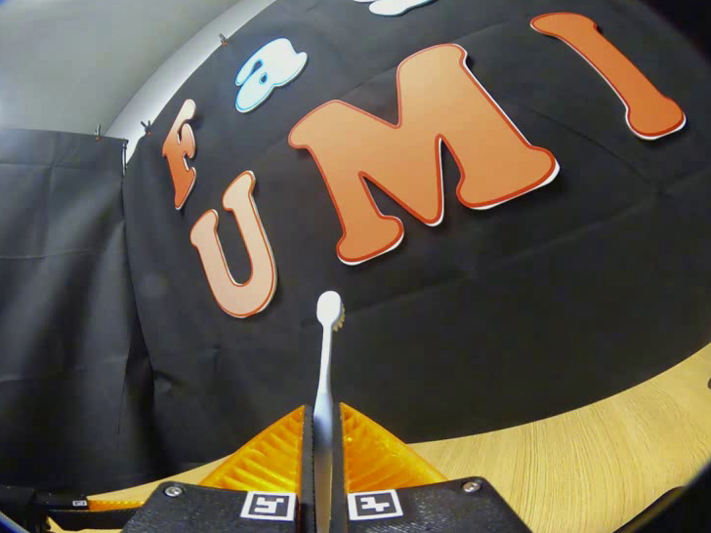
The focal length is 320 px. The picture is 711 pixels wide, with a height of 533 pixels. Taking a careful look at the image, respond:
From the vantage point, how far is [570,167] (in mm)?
320

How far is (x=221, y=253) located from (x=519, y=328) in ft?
2.125

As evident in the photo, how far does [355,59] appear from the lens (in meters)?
0.462

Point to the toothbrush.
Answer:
(325, 370)

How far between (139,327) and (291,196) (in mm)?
705

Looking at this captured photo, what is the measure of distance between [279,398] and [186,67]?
162.6 centimetres

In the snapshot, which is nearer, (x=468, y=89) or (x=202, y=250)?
(x=468, y=89)

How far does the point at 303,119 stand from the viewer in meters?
0.528

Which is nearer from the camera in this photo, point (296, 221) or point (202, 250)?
point (296, 221)

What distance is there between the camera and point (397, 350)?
477mm

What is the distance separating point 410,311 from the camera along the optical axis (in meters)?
0.464

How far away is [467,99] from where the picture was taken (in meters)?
0.374

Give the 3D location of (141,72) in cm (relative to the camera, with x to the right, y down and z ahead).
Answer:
(-126.8, -140.0, 121.6)

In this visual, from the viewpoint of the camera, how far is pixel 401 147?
437mm

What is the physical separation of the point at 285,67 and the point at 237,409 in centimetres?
95.4

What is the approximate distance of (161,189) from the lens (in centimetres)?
86.6

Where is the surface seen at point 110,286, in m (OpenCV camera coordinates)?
(-0.784, 0.071, 0.779)

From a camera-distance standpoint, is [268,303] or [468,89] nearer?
[468,89]
